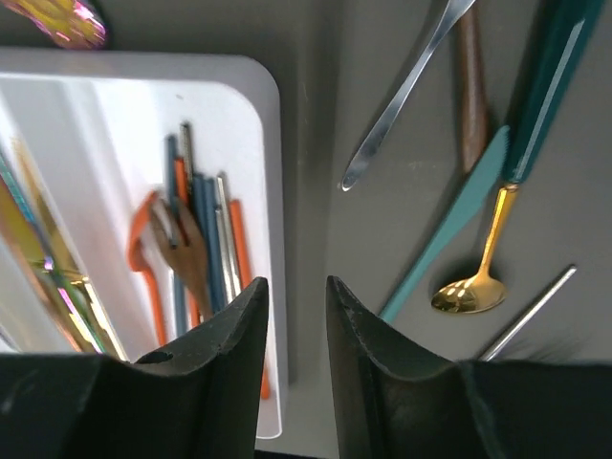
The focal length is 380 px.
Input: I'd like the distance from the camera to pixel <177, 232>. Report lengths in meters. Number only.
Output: 0.197
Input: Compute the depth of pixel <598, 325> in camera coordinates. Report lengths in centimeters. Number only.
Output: 22.6
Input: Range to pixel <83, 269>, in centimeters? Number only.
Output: 19.8
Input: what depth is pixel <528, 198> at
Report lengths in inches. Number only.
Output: 7.0
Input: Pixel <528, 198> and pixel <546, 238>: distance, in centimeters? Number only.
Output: 2.9
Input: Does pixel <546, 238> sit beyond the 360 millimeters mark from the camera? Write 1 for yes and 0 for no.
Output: 0
